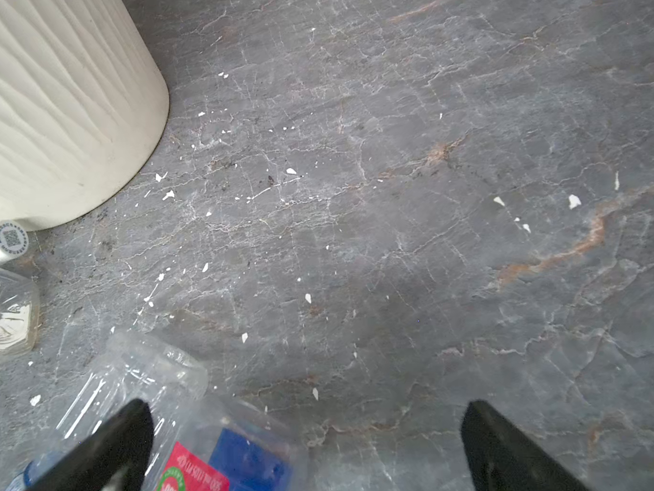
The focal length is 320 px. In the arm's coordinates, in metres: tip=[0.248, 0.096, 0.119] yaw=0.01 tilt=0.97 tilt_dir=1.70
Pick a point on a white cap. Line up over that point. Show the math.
White cap: at (1, 237)
Spot straight below the gripper: (337, 412)
Offset right in the picture ≈ -0.247 m
Offset up in the picture ≈ 0.112 m
Picture right, in the arm's axes = (cos(yaw), sin(yaw)) = (cos(0.01), sin(0.01)) = (1.000, 0.010)
Picture up, in the arm's axes = (-sin(yaw), cos(yaw)) = (-0.010, 1.000)
Move = offset right × picture right + offset up × picture up = -0.247 × (1.000, 0.010) + 0.112 × (-0.010, 1.000) = (-0.248, 0.110) m
Goal = tip + move = (0.248, 0.096) + (-0.248, 0.110) = (0.000, 0.206) m
Length of the move = √((-0.248)² + 0.110²) = 0.271 m
Lined up already (within 0.02 m)? 0.271 ≥ 0.02, so no
